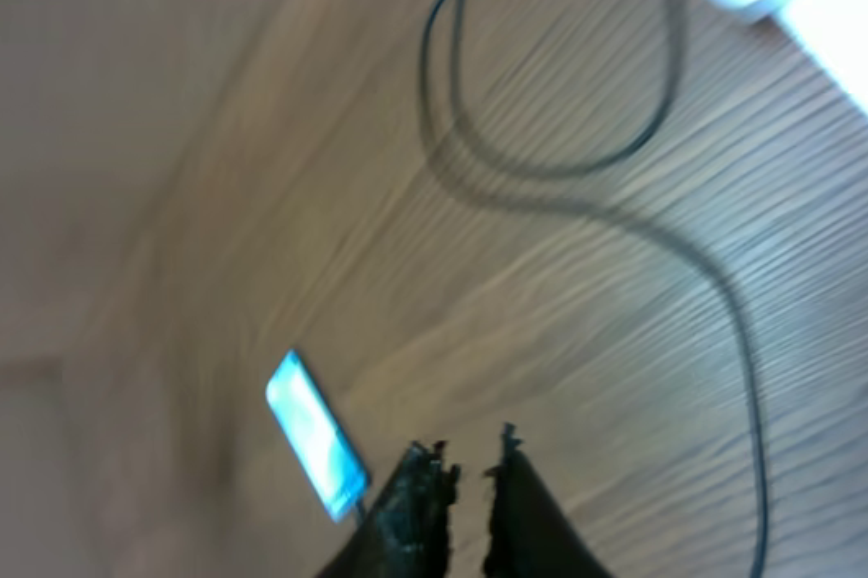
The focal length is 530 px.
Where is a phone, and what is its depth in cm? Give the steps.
Position in the image: (330, 460)
Edge pixels: (277, 370), (354, 505)
Span in the image = sqrt((354 - 277)**2 + (505 - 370)**2) = 155 px
True span ~ 16.0 cm
Distance from the camera = focal length * true span / span in the image = 530 * 16.0 / 155 = 54.7 cm
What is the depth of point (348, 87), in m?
0.48
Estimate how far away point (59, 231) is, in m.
0.69
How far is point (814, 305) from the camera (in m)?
0.28
